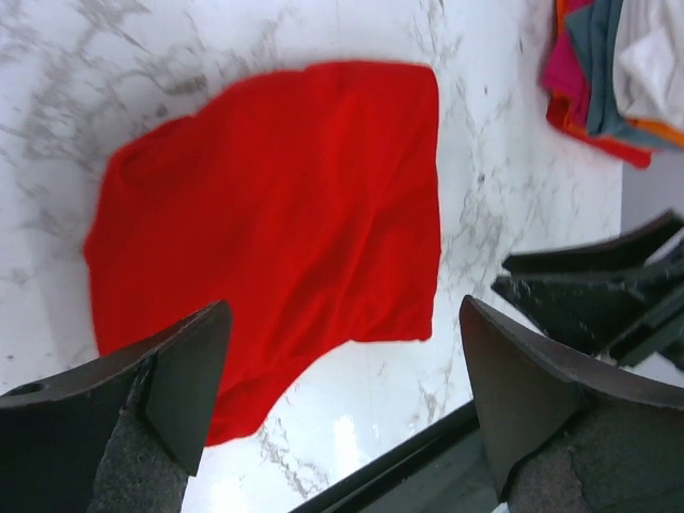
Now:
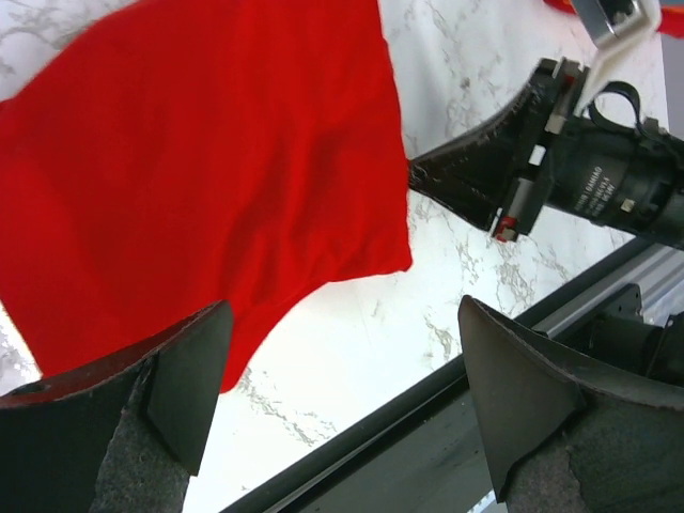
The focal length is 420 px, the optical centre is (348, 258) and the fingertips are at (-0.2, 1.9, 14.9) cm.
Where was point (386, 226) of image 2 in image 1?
[416, 299]
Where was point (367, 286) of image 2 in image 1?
[378, 348]
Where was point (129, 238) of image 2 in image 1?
[215, 286]
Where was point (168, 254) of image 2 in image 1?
[240, 304]
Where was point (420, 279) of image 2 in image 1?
[423, 348]
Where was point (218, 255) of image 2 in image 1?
[279, 309]
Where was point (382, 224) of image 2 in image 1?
[413, 296]
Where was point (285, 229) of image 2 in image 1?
[342, 290]
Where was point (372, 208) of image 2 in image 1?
[408, 281]
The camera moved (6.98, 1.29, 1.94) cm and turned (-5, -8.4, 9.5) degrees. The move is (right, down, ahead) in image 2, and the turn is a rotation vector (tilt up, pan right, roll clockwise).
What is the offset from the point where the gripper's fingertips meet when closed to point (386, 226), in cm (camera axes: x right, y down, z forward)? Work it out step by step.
Match in image 1: (416, 299)
Lens distortion: small
With the camera's turn undone = (416, 299) rotated by (5, 8.4, -9.5) degrees = (484, 246)
Parallax in x = 484 - 386 = 98 px
Pixels from centre = 484 - 348 = 136 px
Depth = (focal length · move right - pixels from centre · move ahead) / parallax = (420 · 6.98 - 136 · 1.94) / 98 = (2931.6 - 263.84) / 98 = 2667.76 / 98 = 27.2 cm
Right of the camera = (x - centre x) · depth / focal length = (386 - 348) · 27.2 / 420 = 2.5 cm
Down from the camera = (y - centre y) · depth / focal length = (226 - 258) · 27.2 / 420 = -2.1 cm
From the fingertips = (right, down, depth) - fingertips = (2.5, -2.1, 27.2) - (-0.2, 1.9, 14.9) = (2.7, -4.0, 12.3) cm
If I closed now, would that point be between the fingertips? no
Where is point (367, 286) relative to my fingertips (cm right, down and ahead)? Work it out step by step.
Match in image 1: (378, 348)
Lens distortion: small
With the camera's turn undone = (378, 348) rotated by (5, 8.4, -9.5) degrees = (452, 301)
Parallax in x = 452 - 367 = 85 px
Pixels from centre = 452 - 348 = 104 px
Depth = (focal length · move right - pixels from centre · move ahead) / parallax = (420 · 6.98 - 104 · 1.94) / 85 = (2931.6 - 201.76) / 85 = 2729.84 / 85 = 32.1 cm
Right of the camera = (x - centre x) · depth / focal length = (367 - 348) · 32.1 / 420 = 1.5 cm
Down from the camera = (y - centre y) · depth / focal length = (286 - 258) · 32.1 / 420 = 2.1 cm
From the fingertips = (right, down, depth) - fingertips = (1.5, 2.1, 32.1) - (-0.2, 1.9, 14.9) = (1.7, 0.2, 17.2) cm
If I closed now, would that point be between the fingertips? no
